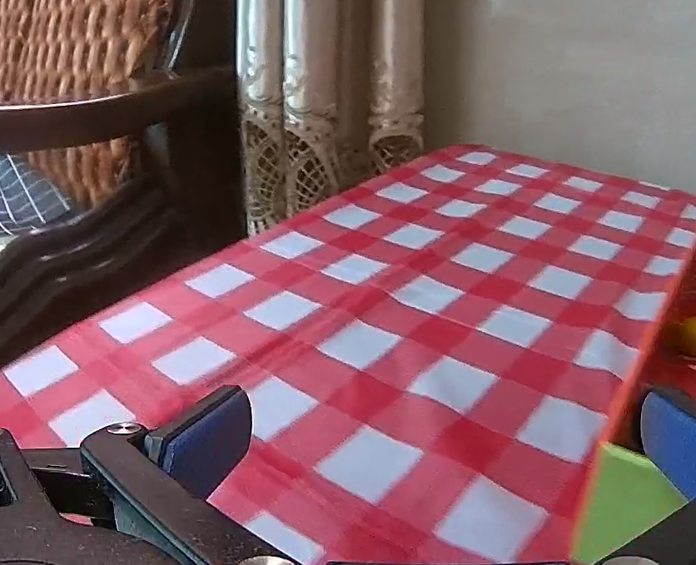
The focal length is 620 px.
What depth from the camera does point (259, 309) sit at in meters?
0.35

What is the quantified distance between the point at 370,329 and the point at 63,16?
0.84m

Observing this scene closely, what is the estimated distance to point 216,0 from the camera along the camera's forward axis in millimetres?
695

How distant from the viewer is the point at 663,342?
0.810ft

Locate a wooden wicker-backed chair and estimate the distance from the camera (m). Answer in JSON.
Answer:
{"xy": [0, 135], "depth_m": 0.508}

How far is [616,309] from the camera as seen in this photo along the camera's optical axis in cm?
33.3

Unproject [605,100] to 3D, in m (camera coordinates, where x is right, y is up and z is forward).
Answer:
(0.256, 0.184, 0.569)

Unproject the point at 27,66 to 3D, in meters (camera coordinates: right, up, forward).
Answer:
(-0.583, 0.365, 0.952)

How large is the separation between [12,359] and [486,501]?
0.56m

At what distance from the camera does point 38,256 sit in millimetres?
656

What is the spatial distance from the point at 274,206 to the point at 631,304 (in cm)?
44.3

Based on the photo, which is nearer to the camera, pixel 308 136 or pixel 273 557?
pixel 273 557

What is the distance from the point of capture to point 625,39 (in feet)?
1.74

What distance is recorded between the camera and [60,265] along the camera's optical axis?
66.2 centimetres

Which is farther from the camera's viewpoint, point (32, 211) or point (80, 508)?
point (32, 211)

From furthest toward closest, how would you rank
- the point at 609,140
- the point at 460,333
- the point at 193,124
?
the point at 193,124 → the point at 609,140 → the point at 460,333

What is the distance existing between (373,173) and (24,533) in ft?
2.12

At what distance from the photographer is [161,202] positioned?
0.75 m
